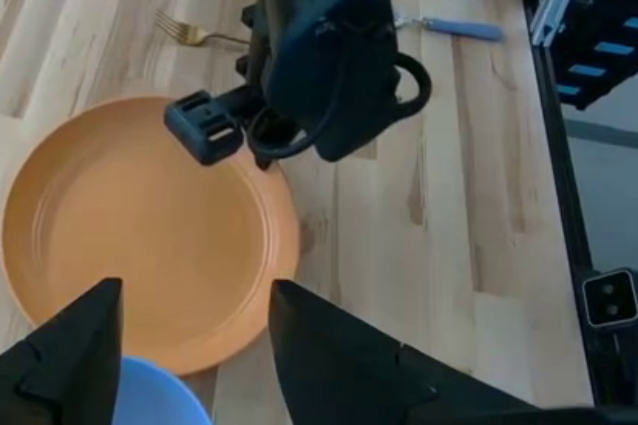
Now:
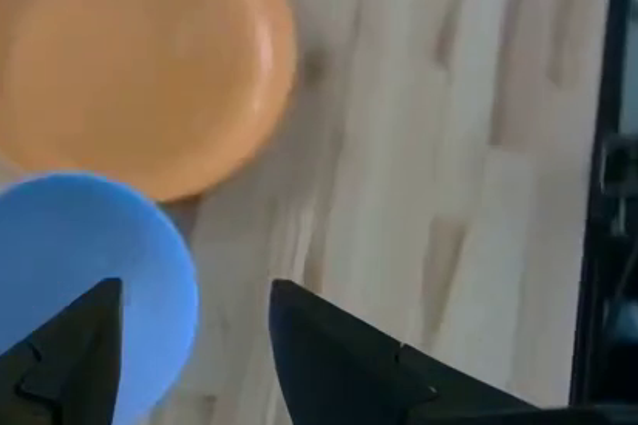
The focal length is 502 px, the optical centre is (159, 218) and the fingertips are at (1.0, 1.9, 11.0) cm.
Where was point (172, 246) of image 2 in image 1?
[195, 415]
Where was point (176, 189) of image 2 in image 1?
[195, 363]
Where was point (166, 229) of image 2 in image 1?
[188, 399]
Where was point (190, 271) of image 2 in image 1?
out of view
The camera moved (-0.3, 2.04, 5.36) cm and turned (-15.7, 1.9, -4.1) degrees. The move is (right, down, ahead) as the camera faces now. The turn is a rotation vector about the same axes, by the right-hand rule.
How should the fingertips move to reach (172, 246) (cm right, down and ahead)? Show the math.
Match in image 1: (195, 415)
Lens distortion: small
Without the rotation = (195, 415) rotated by (15.7, -1.9, 4.1) degrees = (168, 270)
Disparity in y = 270 − 246 = 24 px
Pixels from centre = 270 − 218 = 52 px
Depth = (focal length × move down − pixels from centre × move ahead) ÷ disparity = (502 × 2.04 − 52 × 5.36) ÷ 24 = (1024.08 − 278.72) ÷ 24 = 745.36 ÷ 24 = 31.1 cm
Right of the camera = (x − centre x) × depth ÷ focal length = (172 − 159) × 31.1 ÷ 502 = 0.8 cm
Down from the camera = (y − centre y) × depth ÷ focal length = (246 − 218) × 31.1 ÷ 502 = 1.7 cm
From the fingertips = (right, down, depth) − fingertips = (0.8, 1.7, 31.1) − (1.0, 1.9, 11.0) = (-0.2, -0.2, 20.1) cm
If I closed now, would that point be between the fingertips? no
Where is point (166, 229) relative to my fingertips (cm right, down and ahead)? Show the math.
Match in image 1: (188, 399)
Lens distortion: small
Without the rotation = (188, 399) rotated by (15.7, -1.9, 4.1) degrees = (163, 255)
Disparity in y = 255 − 229 = 26 px
Pixels from centre = 255 − 218 = 37 px
Depth = (focal length × move down − pixels from centre × move ahead) ÷ disparity = (502 × 2.04 − 37 × 5.36) ÷ 26 = (1024.08 − 198.32) ÷ 26 = 825.76 ÷ 26 = 31.8 cm
Right of the camera = (x − centre x) × depth ÷ focal length = (166 − 159) × 31.8 ÷ 502 = 0.4 cm
Down from the camera = (y − centre y) × depth ÷ focal length = (229 − 218) × 31.8 ÷ 502 = 0.7 cm
From the fingertips = (right, down, depth) − fingertips = (0.4, 0.7, 31.8) − (1.0, 1.9, 11.0) = (-0.6, -1.2, 20.8) cm
If I closed now, would that point be between the fingertips? no
